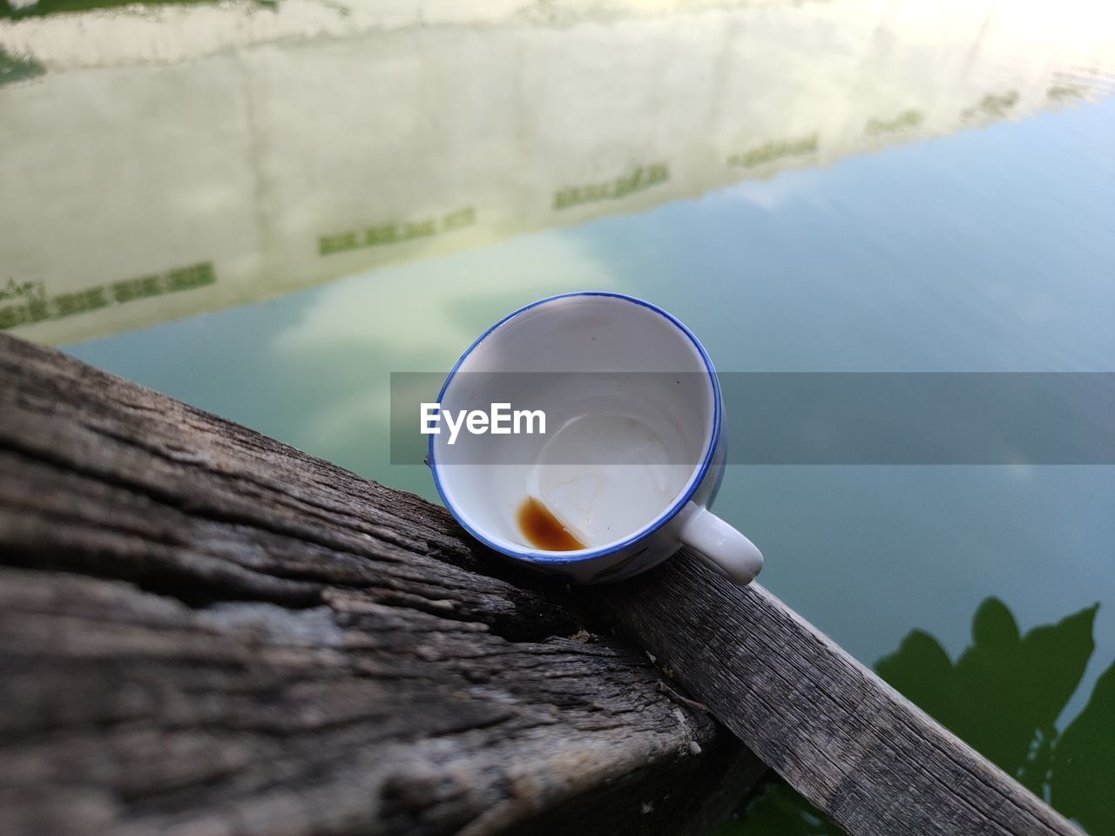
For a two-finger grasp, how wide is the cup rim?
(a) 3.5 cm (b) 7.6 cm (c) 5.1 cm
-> b
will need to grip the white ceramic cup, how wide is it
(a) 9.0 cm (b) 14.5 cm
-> a
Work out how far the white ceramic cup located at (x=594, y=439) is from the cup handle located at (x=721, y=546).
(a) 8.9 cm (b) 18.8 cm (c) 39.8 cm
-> a
